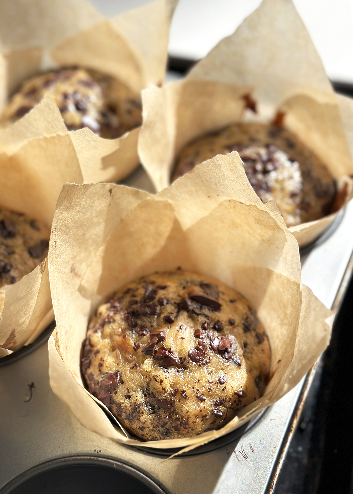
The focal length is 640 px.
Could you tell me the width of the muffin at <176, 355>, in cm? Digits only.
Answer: 6.5
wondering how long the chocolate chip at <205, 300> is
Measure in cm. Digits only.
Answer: 1.2
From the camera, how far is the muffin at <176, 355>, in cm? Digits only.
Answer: 21.8
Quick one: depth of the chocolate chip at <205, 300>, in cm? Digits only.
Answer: 23.1
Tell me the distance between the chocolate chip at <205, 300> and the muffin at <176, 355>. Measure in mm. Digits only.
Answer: 24
